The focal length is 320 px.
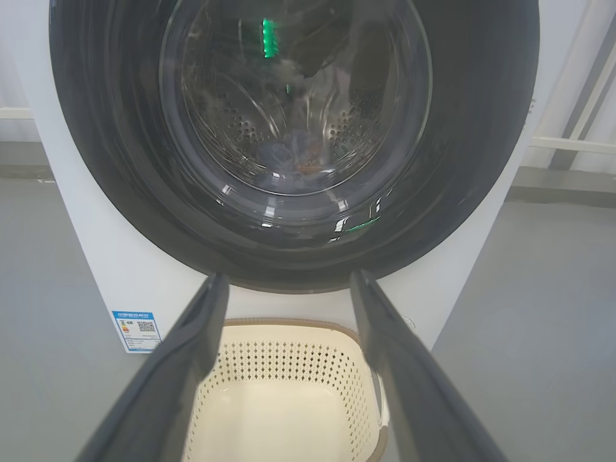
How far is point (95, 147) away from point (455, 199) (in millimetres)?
402

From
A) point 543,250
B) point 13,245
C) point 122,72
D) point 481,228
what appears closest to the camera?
point 122,72

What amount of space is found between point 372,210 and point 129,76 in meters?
0.315

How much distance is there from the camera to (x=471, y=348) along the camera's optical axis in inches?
25.71

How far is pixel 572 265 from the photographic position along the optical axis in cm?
92.8

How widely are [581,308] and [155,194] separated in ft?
3.244

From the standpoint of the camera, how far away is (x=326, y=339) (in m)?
0.511

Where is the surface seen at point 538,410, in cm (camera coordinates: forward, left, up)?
(54.5, -40.6, -31.6)

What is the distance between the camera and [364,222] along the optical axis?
0.406m

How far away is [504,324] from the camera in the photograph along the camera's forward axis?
716 millimetres

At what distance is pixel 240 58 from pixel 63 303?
2.102 ft

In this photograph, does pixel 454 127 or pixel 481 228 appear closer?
pixel 454 127

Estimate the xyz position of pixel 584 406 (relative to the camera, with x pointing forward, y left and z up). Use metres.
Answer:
(0.555, -0.501, -0.319)

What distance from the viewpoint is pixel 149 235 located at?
0.380m

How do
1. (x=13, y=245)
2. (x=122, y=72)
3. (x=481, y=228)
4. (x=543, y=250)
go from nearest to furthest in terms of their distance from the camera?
1. (x=122, y=72)
2. (x=481, y=228)
3. (x=13, y=245)
4. (x=543, y=250)

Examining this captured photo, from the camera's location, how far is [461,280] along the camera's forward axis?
503mm

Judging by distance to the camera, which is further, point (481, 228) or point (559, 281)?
point (559, 281)

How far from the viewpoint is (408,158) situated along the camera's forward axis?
381mm

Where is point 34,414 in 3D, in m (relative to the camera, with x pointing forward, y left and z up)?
(0.467, 0.435, -0.295)

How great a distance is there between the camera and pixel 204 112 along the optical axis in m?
0.365

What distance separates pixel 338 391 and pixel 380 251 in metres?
0.285

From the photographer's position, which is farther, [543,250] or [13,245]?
[543,250]

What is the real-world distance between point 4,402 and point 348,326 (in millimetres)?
586
